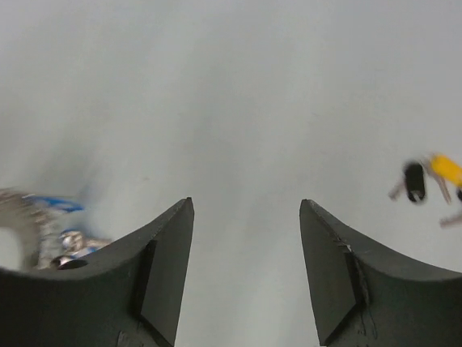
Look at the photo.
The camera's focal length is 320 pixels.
(1) To tow the yellow-tagged key @ (443, 167) further from the centre of the photo, which side of it should the rope be tied to, left or right?
[A] right
[B] left
Solution: [A] right
(2) Suppose the picture is rotated 270 degrees clockwise. Is the yellow-tagged key @ (443, 167) then in the bottom or top half?
[A] top
[B] bottom
Solution: [A] top
